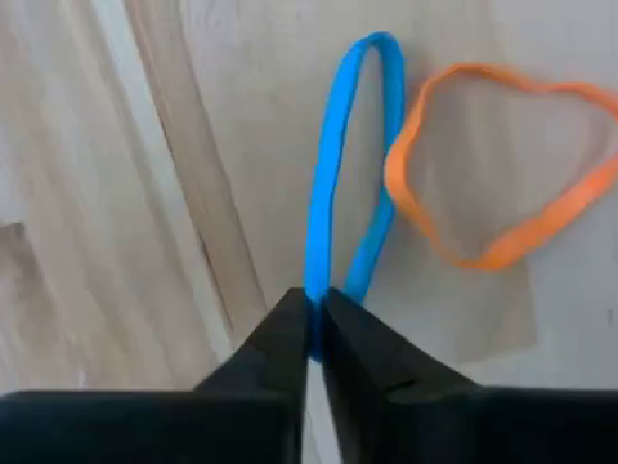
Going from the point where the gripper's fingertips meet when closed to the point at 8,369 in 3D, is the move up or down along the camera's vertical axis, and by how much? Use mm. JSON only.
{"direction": "down", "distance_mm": 20}

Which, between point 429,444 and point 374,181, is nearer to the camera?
point 429,444

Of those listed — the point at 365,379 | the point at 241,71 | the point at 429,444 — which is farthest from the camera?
the point at 241,71

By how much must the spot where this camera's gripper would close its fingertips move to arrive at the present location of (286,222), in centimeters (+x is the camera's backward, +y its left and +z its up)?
(-0.4, 0.8, 2.3)

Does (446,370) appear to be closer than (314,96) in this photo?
Yes

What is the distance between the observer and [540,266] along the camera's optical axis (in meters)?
0.12

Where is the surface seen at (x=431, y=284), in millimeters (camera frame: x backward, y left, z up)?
(-122, -35, -15)

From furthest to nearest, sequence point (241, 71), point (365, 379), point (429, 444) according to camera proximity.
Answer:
point (241, 71) → point (365, 379) → point (429, 444)

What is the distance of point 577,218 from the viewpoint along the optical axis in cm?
12.2

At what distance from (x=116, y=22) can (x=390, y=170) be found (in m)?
0.08

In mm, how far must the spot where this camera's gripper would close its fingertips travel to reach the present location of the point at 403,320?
30

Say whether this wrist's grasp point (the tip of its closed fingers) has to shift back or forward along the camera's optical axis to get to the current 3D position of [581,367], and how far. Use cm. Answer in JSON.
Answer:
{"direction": "forward", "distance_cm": 2.4}

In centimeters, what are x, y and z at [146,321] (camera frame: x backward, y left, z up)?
(-11.5, 4.6, -2.5)

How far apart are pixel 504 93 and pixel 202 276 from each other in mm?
94

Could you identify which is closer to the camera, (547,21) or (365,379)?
(365,379)

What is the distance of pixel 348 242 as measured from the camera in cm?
11.7

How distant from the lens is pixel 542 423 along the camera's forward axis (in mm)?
37

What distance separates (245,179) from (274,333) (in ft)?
0.16

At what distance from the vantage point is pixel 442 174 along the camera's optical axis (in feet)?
0.38

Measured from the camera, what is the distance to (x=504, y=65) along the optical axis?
0.11m

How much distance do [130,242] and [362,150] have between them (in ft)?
0.22

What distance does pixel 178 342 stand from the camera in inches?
4.63

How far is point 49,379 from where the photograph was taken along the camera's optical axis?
0.12m

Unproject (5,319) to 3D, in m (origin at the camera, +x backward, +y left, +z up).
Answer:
(-0.111, 0.086, -0.025)

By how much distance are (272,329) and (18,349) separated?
0.280ft

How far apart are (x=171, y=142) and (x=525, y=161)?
95 millimetres

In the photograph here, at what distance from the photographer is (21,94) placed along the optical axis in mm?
99
